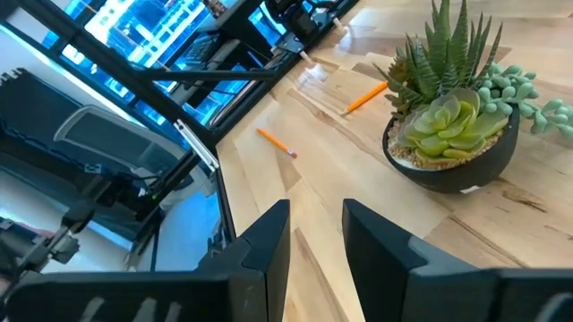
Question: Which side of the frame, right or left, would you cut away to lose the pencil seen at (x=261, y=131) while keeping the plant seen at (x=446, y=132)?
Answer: left

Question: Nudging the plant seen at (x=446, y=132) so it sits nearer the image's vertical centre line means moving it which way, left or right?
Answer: left

